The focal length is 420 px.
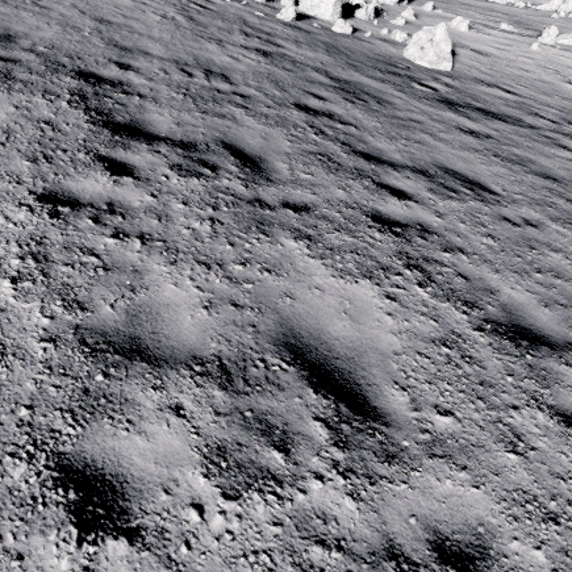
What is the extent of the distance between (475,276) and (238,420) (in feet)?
12.2

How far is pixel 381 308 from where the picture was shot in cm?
445

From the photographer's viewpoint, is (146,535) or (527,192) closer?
(146,535)

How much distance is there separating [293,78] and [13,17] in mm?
6185

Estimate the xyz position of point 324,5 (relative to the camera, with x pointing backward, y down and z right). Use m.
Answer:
(-17.65, -11.49, 1.53)

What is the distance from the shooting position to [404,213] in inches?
245

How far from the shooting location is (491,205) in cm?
720

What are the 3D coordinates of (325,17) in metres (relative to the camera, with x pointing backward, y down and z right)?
(-17.84, -11.13, 1.60)

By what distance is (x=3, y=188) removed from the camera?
14.5 ft

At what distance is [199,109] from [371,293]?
16.0ft

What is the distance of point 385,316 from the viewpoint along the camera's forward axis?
436cm

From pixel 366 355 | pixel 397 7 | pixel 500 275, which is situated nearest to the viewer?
pixel 366 355

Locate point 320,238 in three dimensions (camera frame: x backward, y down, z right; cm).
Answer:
(-517, -57, 41)

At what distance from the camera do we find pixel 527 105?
1339 cm

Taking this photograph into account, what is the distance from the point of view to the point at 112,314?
11.5 ft

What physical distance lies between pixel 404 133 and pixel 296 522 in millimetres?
8282

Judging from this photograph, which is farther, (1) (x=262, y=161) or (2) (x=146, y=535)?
(1) (x=262, y=161)

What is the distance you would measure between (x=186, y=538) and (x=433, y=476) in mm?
1810

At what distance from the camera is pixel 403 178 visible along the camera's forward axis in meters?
7.21

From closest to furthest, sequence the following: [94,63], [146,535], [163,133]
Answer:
[146,535]
[163,133]
[94,63]

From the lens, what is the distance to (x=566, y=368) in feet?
14.6

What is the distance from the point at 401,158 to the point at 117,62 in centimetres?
582

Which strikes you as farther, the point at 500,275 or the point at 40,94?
the point at 40,94
